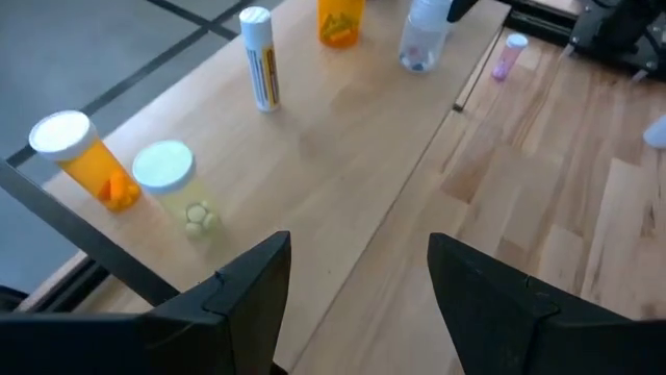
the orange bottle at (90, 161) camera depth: 17.0 centimeters.
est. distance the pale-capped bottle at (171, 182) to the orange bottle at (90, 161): 5.8 centimeters.
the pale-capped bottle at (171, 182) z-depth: 14.9 centimeters.
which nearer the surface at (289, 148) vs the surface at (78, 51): The surface at (289, 148).
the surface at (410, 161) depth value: 23.5 centimeters.
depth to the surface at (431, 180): 40.6 centimeters.
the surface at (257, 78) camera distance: 22.8 centimeters.
